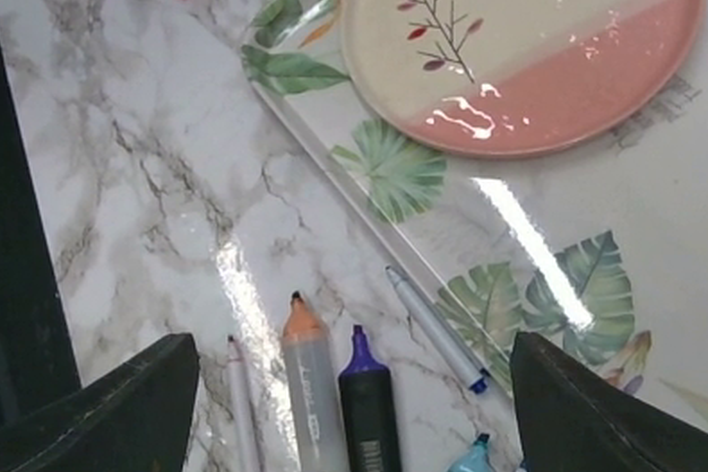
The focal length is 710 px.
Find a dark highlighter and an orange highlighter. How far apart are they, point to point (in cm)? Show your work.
Dark highlighter: pixel (366, 381), depth ≈ 35.5 cm
Orange highlighter: pixel (323, 453), depth ≈ 35.1 cm
Gap across the image ≈ 4.1 cm
Depth gap = 35.5 − 35.1 = 0.4 cm
Straight-line distance = √(gap across the image² + depth gap²) = √(4.1² + 0.4²) = 4.1 cm
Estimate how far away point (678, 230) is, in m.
0.355
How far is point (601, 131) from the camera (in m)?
0.366
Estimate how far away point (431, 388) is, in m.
0.364
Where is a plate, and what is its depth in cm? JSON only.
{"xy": [522, 8], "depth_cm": 41.1}
